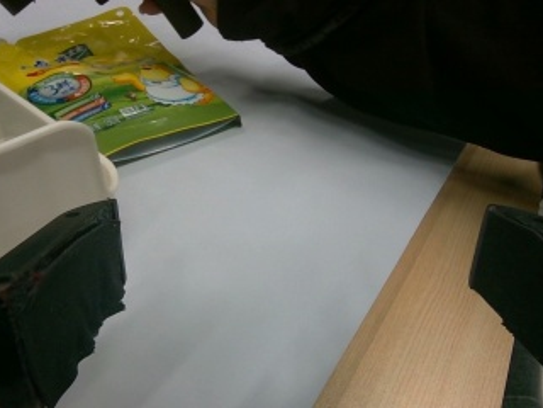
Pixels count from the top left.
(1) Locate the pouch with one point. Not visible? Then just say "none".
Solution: 123,80
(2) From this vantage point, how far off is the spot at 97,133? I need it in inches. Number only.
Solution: 8.9
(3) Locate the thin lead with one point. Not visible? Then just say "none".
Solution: none
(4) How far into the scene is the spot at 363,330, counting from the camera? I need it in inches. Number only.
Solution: 7.8
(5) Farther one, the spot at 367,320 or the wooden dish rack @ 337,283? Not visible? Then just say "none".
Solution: none
